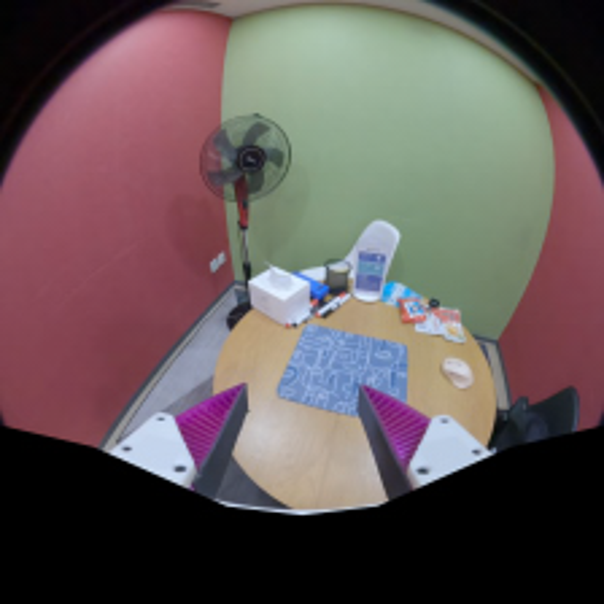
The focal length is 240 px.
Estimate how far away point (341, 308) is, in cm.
75.2
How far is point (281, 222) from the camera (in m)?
1.577
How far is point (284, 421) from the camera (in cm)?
44.9
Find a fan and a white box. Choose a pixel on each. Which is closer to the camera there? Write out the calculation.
Fan: at (246, 157), depth ≈ 87.6 cm
White box: at (284, 297), depth ≈ 63.4 cm
Comparison: 63.4 < 87.6
Closer to the camera: white box
